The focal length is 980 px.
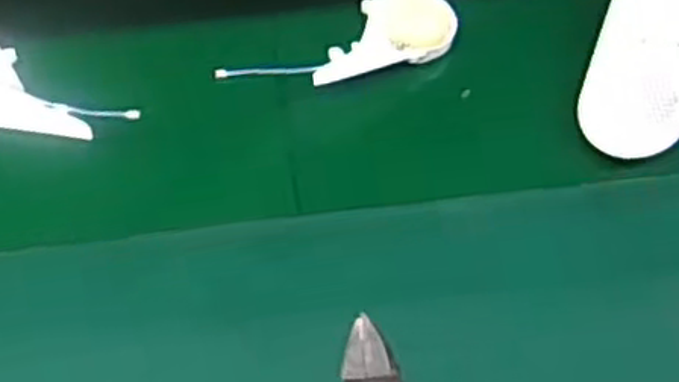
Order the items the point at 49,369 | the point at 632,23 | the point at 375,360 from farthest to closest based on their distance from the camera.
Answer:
the point at 632,23, the point at 49,369, the point at 375,360

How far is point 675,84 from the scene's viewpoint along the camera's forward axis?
18.59 inches

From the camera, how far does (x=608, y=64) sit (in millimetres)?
489

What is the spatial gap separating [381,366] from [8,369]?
0.688 ft

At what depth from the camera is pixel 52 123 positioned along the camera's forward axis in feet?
1.602

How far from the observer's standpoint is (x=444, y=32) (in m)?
0.514

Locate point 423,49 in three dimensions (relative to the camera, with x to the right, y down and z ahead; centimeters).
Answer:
(4.4, -7.4, 51.3)

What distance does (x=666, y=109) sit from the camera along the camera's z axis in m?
0.470

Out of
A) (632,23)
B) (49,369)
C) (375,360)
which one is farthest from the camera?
(632,23)

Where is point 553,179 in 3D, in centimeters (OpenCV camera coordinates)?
(11.0, -0.6, 50.8)

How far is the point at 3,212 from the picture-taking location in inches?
22.48

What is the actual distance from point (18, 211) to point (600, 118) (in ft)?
1.087

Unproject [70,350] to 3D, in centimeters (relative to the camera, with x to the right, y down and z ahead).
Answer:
(-12.4, 7.4, 45.2)

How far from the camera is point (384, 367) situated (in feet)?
1.049

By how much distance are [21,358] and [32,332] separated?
12mm

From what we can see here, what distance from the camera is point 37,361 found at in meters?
0.450

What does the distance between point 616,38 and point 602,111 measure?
0.040 meters

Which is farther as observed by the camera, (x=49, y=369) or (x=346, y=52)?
(x=346, y=52)

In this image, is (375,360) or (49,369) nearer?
(375,360)

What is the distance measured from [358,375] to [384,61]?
0.733 feet

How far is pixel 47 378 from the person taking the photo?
0.448m
